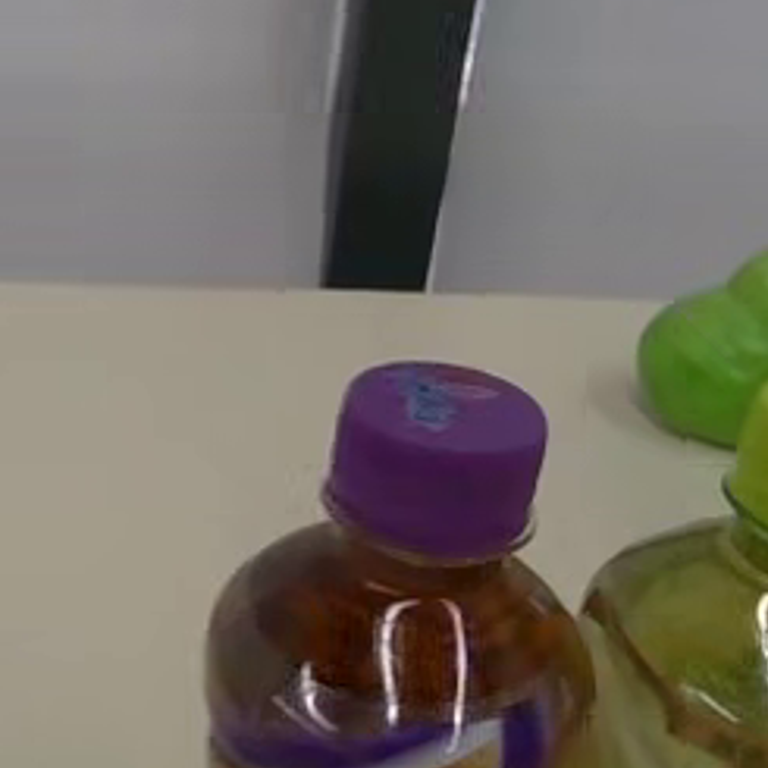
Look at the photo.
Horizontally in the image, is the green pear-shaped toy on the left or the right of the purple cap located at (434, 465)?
Right
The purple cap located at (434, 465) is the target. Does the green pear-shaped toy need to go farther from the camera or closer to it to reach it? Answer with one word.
Closer
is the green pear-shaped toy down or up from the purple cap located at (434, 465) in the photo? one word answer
Up
